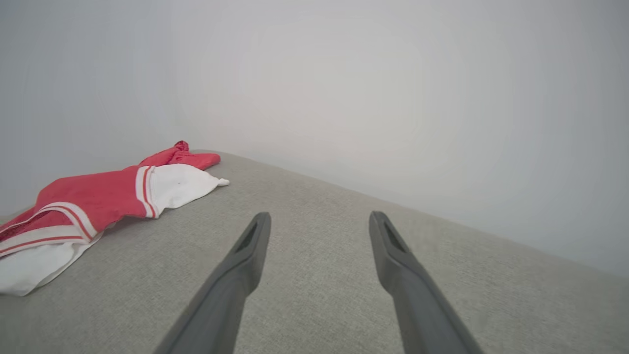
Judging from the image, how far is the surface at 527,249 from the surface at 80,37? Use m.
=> 1.170
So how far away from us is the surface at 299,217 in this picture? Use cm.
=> 34.1
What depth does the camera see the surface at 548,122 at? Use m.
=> 0.370
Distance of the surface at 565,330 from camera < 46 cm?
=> yes
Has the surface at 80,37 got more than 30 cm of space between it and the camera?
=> yes
